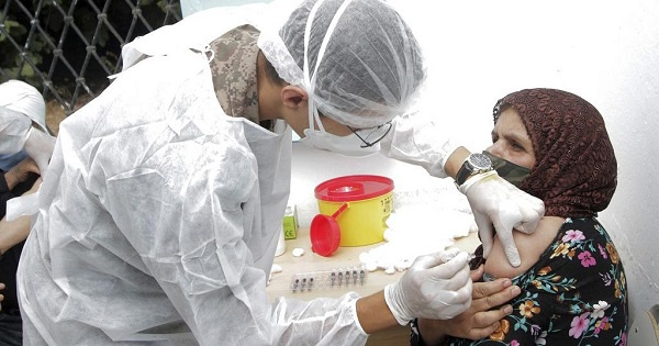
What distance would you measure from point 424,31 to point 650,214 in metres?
1.07

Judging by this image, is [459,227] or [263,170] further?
[459,227]

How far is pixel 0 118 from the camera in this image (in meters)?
2.09

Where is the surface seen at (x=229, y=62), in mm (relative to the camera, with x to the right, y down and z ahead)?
(-203, -224, 1265)

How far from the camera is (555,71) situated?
6.91 ft

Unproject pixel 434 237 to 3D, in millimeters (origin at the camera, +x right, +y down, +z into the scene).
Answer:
(361, 223, 2154)

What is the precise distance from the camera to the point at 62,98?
297 centimetres

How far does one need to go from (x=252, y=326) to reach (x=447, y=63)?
1408mm

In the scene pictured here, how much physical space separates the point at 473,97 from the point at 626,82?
0.78 metres

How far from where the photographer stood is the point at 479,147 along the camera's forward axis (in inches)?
93.4

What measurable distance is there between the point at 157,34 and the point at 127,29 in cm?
167

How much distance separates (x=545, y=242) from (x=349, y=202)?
950 mm

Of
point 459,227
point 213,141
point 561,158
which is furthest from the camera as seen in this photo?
point 459,227

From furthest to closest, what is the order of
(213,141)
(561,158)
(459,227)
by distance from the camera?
(459,227)
(561,158)
(213,141)

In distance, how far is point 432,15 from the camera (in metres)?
2.26

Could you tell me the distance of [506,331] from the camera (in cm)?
133

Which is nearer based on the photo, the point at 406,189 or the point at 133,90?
the point at 133,90

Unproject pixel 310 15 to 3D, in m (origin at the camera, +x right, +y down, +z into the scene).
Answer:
(-0.04, -0.30, 1.19)

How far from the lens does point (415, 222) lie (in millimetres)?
2250

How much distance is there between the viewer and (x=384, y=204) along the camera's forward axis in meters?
2.27

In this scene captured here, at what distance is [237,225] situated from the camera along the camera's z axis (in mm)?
1206

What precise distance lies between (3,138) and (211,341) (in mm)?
1346

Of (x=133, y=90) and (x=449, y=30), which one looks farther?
(x=449, y=30)
